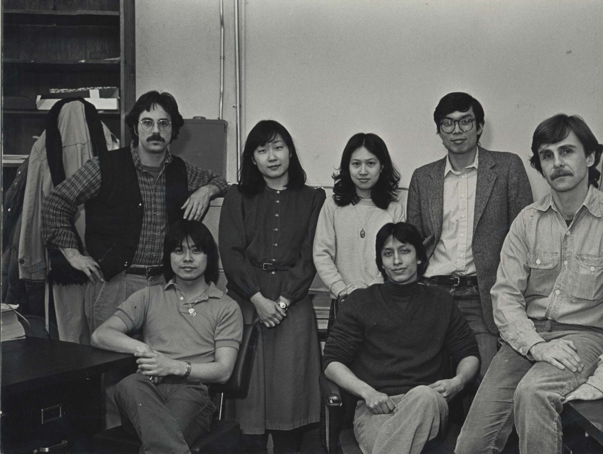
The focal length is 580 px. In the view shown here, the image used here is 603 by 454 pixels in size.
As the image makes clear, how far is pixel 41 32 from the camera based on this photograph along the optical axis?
2643 mm

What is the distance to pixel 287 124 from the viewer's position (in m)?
2.80

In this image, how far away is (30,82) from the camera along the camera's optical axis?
2574 millimetres

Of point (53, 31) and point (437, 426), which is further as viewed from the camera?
point (53, 31)

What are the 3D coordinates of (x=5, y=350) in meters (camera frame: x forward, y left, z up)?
(2.03, 1.03, -0.43)

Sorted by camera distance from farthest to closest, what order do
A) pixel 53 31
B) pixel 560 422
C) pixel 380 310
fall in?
pixel 53 31
pixel 380 310
pixel 560 422

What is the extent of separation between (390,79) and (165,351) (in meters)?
1.62

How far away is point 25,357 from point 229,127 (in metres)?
1.39

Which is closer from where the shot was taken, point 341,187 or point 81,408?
point 81,408

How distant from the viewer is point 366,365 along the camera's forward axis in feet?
7.16

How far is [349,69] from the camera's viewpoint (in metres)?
2.81

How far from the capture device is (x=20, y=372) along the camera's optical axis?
181 centimetres

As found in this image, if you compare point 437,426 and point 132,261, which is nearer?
point 437,426

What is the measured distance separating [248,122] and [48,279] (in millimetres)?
1166

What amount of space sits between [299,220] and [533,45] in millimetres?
1299

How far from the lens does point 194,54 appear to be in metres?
2.76

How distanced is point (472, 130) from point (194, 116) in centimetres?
130

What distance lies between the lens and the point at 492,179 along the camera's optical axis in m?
2.49

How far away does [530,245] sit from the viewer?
2.19 metres

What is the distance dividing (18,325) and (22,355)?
298 millimetres

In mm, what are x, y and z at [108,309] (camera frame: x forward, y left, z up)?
(2557, 850, -364)

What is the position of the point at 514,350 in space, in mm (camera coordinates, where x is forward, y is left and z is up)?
(2111, -776, -451)

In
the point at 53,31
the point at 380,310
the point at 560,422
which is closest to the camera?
the point at 560,422
